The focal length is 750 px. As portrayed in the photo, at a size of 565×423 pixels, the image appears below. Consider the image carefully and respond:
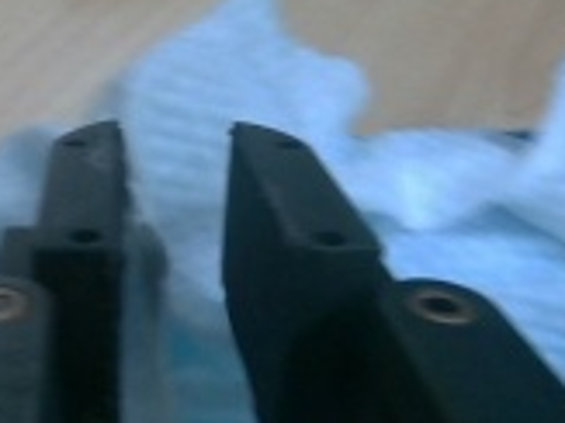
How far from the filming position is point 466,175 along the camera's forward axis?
212 millimetres

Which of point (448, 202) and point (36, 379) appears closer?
point (36, 379)

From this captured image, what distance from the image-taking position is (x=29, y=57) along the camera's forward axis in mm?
216

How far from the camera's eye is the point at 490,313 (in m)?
0.076

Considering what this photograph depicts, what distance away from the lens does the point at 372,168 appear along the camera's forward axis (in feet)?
0.686

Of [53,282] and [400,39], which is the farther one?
[400,39]

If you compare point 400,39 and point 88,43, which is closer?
point 88,43

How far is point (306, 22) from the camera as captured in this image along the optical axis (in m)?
0.252

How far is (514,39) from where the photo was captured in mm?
274

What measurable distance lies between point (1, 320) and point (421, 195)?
156 millimetres

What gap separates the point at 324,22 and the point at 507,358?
0.199 metres

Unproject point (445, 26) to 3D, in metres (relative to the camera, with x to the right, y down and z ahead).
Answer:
(0.053, -0.063, 0.268)

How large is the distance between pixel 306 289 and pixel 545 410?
0.024 m

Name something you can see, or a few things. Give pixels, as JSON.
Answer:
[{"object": "wipe", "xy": [341, 164]}]

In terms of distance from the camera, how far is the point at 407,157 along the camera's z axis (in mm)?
214

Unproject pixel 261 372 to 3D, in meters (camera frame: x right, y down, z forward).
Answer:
(-0.003, 0.018, 0.088)

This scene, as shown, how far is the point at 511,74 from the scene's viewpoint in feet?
0.870
